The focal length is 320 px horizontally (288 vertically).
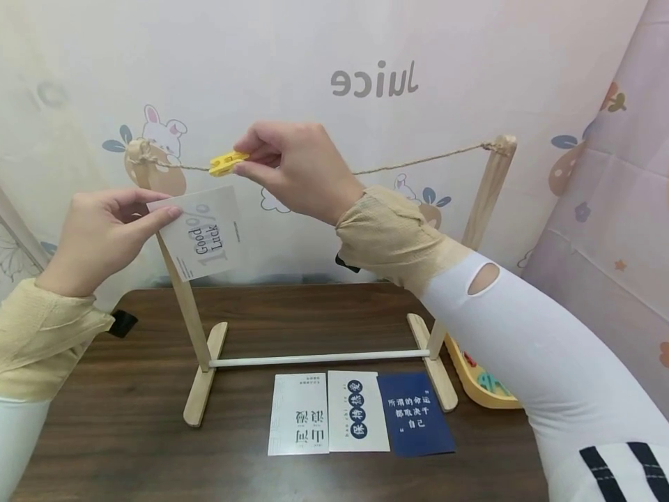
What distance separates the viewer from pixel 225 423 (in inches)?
20.73

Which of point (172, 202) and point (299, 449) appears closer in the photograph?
point (172, 202)

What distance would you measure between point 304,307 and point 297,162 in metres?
0.54

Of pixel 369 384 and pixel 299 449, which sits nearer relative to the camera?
pixel 299 449

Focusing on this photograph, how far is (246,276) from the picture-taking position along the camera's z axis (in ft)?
2.80

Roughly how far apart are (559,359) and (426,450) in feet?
1.21

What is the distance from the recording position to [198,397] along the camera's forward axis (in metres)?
0.55

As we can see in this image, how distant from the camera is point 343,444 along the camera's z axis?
1.648 ft

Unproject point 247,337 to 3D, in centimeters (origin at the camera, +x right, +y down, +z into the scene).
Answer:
(-18.1, 20.0, 67.1)

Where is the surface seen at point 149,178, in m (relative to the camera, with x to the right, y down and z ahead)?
(-0.204, -0.088, 0.353)

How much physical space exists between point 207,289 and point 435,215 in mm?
583

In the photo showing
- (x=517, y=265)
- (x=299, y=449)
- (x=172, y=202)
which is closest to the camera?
(x=172, y=202)

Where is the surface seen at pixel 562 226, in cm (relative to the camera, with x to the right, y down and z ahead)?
(46.7, -5.6, 68.0)

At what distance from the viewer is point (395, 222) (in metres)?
0.26

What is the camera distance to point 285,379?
59.3 centimetres

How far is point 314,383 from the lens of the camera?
587 mm

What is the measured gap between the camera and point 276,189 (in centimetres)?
28.7

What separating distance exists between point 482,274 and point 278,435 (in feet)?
1.46

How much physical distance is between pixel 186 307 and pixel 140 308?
0.36m

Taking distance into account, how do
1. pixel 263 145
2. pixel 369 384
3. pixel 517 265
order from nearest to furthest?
1. pixel 263 145
2. pixel 369 384
3. pixel 517 265

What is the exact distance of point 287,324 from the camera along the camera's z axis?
70.7 centimetres

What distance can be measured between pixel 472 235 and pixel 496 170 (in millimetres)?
101

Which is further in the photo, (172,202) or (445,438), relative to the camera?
(445,438)
